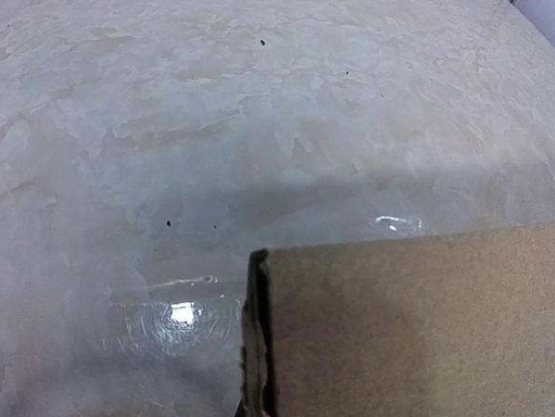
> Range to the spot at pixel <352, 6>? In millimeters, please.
273
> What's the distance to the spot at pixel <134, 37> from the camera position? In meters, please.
0.21
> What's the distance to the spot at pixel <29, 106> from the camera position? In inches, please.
7
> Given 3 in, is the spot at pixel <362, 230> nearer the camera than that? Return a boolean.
false
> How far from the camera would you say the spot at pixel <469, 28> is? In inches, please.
12
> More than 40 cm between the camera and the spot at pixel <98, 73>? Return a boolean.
false
